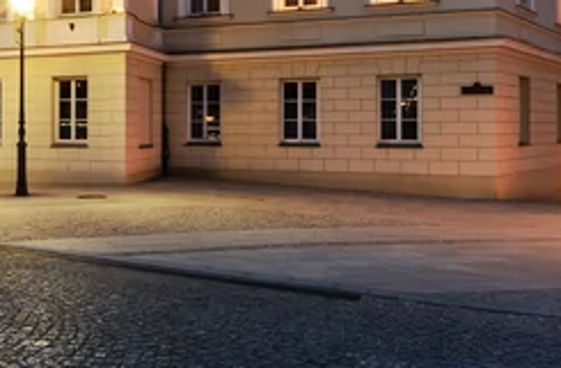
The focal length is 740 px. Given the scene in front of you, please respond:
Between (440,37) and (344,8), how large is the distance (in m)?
2.74

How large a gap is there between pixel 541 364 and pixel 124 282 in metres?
4.57

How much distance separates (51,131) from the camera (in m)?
21.2

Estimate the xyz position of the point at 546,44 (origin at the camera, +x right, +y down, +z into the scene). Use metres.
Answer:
(8.00, -4.39, 24.38)

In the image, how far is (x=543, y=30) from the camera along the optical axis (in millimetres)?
24057

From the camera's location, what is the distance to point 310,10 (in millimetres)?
21622

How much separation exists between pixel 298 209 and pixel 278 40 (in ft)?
24.2

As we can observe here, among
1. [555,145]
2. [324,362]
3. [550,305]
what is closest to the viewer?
[324,362]

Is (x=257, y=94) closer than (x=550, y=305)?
No

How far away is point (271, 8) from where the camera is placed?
21.9 metres

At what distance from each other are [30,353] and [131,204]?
10.6 m

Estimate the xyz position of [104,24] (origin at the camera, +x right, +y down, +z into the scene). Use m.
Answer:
(-5.02, -4.59, 20.31)

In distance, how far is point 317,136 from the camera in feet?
71.7

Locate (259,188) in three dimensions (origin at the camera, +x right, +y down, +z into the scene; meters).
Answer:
(-0.62, 0.10, 20.57)

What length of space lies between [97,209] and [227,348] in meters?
9.72

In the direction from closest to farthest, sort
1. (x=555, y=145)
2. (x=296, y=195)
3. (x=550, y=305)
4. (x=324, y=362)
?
(x=324, y=362)
(x=550, y=305)
(x=296, y=195)
(x=555, y=145)

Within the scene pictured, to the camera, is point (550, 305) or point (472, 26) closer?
point (550, 305)

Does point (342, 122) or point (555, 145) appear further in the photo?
point (555, 145)

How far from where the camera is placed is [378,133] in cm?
2135

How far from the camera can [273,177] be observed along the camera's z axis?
22.1m

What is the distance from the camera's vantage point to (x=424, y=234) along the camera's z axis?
13.4m

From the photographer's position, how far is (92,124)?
20.8m

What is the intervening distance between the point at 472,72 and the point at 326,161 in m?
4.54
